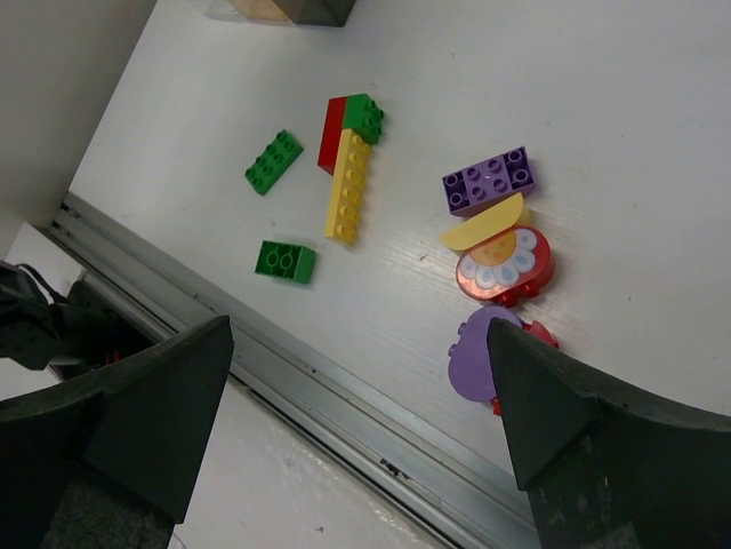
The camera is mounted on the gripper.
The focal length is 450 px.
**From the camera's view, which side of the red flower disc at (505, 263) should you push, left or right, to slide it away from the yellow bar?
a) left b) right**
a)

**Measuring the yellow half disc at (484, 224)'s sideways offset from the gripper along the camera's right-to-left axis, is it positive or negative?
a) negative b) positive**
a)

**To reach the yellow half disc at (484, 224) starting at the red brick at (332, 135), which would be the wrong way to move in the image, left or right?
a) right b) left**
b)

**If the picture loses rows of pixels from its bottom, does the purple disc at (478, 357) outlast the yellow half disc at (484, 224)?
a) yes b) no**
b)

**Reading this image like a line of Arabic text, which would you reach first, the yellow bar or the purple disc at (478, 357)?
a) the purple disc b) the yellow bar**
a)

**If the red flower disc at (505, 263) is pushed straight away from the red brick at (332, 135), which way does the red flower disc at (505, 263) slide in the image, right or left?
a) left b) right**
b)

